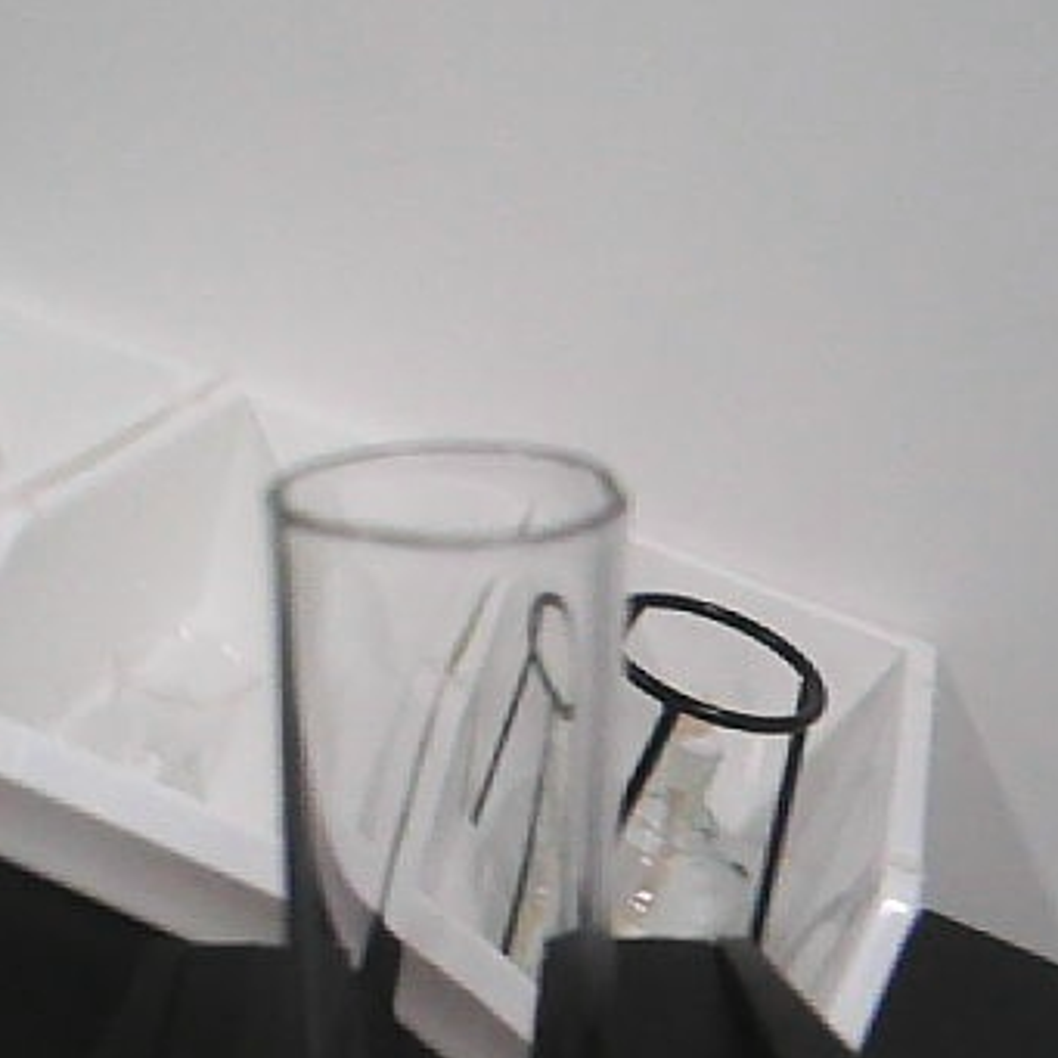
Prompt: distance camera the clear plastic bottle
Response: The camera is 533 millimeters from the clear plastic bottle.

